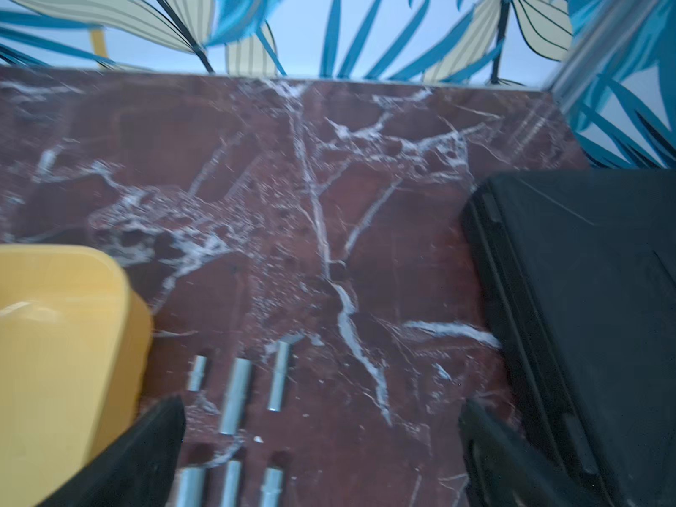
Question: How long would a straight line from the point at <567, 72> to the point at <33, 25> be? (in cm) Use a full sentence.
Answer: The direct distance between the point at <567, 72> and the point at <33, 25> works out to 75.4 cm.

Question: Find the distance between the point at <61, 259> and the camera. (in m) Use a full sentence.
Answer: The distance from the camera to the point at <61, 259> is 0.186 m.

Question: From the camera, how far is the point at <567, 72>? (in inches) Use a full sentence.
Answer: Looking through the camera, the point at <567, 72> is about 17.2 in away.

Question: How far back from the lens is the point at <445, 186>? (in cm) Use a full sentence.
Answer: Looking through the camera, the point at <445, 186> is about 33.8 cm away.

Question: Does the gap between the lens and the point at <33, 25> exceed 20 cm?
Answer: Yes.

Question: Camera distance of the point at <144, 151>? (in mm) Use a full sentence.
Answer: The camera is separated from the point at <144, 151> by 319 mm.

